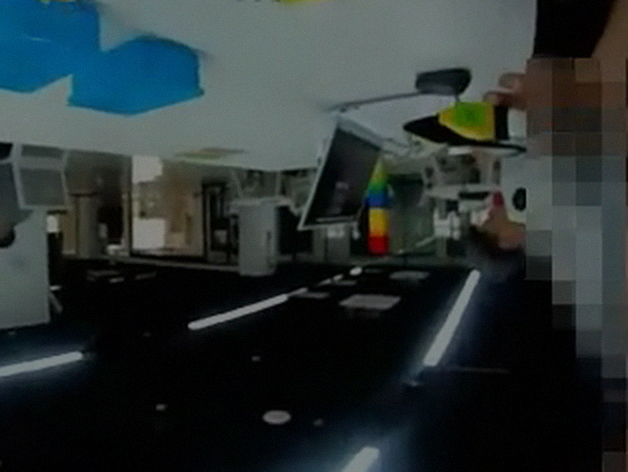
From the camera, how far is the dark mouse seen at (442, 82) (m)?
0.64

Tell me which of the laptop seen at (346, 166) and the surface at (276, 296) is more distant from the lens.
surface at (276, 296)

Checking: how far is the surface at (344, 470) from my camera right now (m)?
2.42

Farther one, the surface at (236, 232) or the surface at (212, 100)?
surface at (236, 232)

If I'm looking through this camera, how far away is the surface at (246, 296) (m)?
5.19

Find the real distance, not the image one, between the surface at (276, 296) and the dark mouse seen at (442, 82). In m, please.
4.92

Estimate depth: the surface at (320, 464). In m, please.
2.63

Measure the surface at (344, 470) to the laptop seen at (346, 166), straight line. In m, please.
2.20

